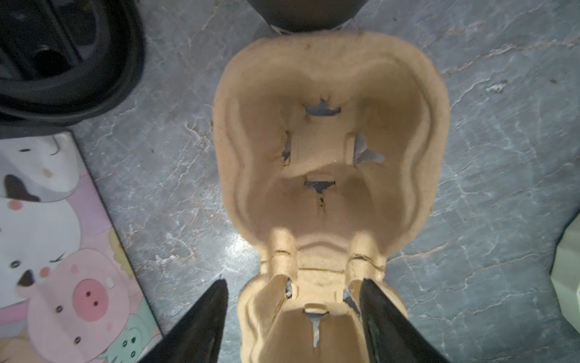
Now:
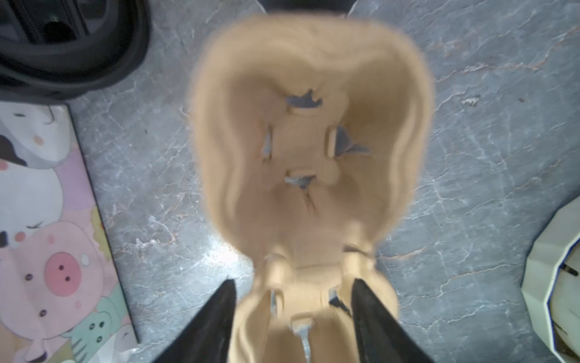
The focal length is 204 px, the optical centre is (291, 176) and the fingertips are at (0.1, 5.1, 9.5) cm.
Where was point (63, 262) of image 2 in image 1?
[90, 288]
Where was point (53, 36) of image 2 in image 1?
[45, 65]
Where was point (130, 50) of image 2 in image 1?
[127, 70]
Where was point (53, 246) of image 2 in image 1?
[77, 274]
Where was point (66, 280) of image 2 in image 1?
[94, 305]
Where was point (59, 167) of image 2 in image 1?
[71, 196]
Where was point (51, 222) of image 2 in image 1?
[72, 252]
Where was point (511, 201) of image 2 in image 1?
[541, 190]
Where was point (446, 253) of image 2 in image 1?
[470, 247]
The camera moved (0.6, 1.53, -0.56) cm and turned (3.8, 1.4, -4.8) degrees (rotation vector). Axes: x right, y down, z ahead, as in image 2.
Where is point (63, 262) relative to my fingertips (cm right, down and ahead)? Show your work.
In image 1: (90, 288)
Lens distortion: small, but non-square pixels can throw off triangulation
Depth: about 14.3 cm
Right of the camera: about -16.0 cm
Down from the camera: about 5.6 cm
From the fingertips = (right, down, depth) - fingertips = (-16.0, 5.6, 14.3) - (0.1, 5.1, 9.5) = (-16.1, 0.5, 4.8) cm
Would closing now pinch that exact spot? no
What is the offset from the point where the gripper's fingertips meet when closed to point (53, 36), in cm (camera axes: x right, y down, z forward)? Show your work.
In image 1: (45, 65)
Lens distortion: small, but non-square pixels can throw off triangulation
Depth: about 10.9 cm
Right of the camera: about -12.8 cm
Down from the camera: about -7.0 cm
From the fingertips = (right, down, depth) - fingertips = (-12.8, -7.0, 10.9) - (0.1, 5.1, 9.5) = (-12.9, -12.1, 1.4) cm
Would closing now pinch that exact spot? no
